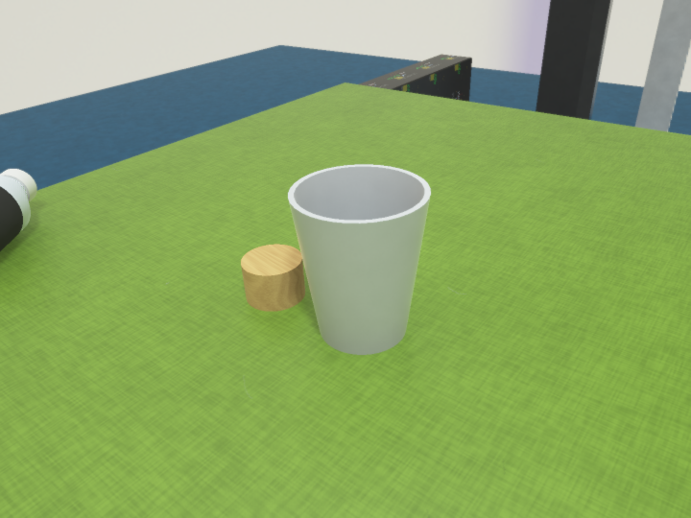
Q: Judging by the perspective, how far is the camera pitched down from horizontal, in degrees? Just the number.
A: 31
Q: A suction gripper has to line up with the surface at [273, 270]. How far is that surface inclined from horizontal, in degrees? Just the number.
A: 1
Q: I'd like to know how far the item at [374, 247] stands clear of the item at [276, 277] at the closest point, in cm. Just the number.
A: 1.9
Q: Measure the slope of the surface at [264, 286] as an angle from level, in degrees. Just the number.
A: 90
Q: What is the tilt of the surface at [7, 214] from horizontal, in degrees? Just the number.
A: 80
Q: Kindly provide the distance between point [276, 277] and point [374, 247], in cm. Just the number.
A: 9.2
